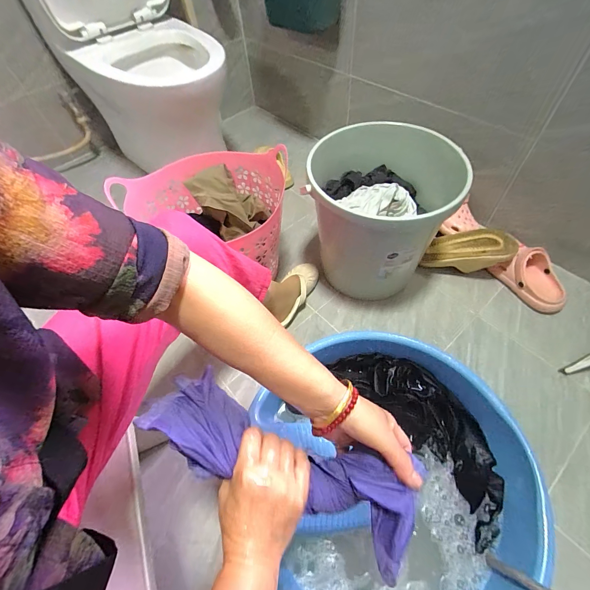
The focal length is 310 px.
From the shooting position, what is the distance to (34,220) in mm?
186

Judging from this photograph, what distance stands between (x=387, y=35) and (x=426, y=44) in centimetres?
14.5

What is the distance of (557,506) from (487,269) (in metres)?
0.577

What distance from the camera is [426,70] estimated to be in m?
0.953

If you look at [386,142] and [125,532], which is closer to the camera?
[125,532]

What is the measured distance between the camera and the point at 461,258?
2.866 feet

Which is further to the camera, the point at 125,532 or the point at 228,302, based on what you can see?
the point at 125,532

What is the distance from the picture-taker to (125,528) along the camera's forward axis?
39.2cm

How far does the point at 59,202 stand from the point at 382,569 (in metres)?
0.397

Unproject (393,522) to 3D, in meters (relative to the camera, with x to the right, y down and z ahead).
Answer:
(0.095, 0.220, 0.298)

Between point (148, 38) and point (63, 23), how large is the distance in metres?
0.262

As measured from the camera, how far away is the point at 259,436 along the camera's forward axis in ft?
1.096

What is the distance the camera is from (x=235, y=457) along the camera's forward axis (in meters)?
0.321

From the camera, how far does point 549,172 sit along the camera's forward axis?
0.857m

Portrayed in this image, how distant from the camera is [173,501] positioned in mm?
638

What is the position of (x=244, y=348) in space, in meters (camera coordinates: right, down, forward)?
(-0.049, 0.051, 0.298)

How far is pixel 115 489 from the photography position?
1.353 ft

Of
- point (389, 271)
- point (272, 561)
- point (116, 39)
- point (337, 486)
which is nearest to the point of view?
point (272, 561)

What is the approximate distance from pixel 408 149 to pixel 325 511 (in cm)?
80.1

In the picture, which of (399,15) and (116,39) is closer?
(399,15)

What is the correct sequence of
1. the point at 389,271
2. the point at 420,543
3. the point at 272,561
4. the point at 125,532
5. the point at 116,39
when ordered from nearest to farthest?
the point at 272,561 → the point at 125,532 → the point at 420,543 → the point at 389,271 → the point at 116,39

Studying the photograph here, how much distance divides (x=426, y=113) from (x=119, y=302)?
107.9 cm

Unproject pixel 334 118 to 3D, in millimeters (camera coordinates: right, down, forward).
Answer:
(163, -730, 1279)
